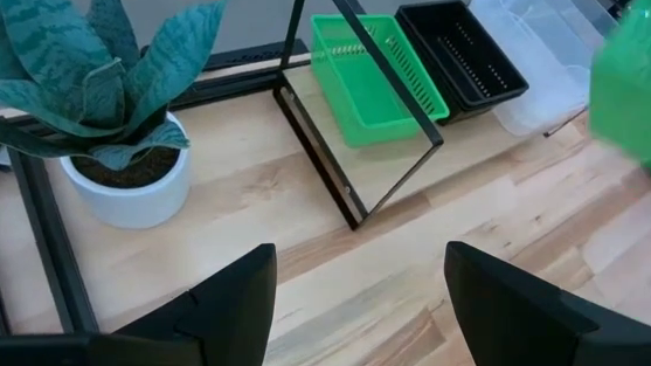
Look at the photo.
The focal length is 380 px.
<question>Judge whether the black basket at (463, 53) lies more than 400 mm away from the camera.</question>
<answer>Yes.</answer>
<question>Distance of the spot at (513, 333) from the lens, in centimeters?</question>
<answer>About 7.2 cm.</answer>
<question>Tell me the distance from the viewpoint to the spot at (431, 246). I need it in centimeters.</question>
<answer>About 45.2 cm.</answer>
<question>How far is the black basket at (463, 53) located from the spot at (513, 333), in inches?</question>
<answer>About 19.3 in.</answer>
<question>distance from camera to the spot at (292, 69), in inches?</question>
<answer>About 17.7 in.</answer>
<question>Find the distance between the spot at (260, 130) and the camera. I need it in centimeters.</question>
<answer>About 45.3 cm.</answer>
